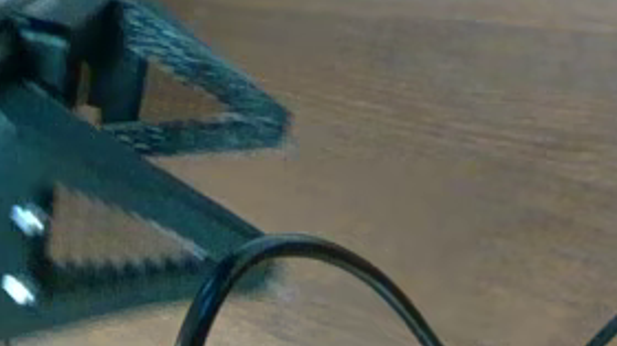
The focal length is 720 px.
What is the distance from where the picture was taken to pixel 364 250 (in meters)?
0.51

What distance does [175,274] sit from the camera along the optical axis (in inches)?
7.03

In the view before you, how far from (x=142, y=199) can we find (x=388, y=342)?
33.3 centimetres

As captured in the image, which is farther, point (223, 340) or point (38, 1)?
point (223, 340)

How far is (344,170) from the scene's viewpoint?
555mm

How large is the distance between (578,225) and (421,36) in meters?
0.20

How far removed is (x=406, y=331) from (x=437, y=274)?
0.04 meters

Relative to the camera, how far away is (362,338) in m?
0.48

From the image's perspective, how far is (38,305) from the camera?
0.563 ft

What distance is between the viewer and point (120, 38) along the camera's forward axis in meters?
0.25

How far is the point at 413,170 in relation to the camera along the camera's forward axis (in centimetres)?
52.4

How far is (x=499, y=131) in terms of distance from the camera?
1.661ft

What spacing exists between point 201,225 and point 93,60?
0.370ft

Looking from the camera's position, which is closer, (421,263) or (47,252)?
(47,252)

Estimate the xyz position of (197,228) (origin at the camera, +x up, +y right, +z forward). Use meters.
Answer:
(-0.013, -0.027, 0.172)

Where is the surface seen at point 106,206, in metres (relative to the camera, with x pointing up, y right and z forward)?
(-0.008, -0.048, 0.167)

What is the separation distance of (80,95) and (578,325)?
302mm

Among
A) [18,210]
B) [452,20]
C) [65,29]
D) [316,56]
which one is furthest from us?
[316,56]

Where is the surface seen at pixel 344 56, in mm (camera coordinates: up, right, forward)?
(99, 28, 613)

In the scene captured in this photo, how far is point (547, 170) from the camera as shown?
1.559 feet

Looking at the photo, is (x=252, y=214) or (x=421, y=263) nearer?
(x=421, y=263)

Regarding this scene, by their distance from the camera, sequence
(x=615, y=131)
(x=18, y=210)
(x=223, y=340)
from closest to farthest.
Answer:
(x=18, y=210) < (x=615, y=131) < (x=223, y=340)

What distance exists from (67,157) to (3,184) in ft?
0.05
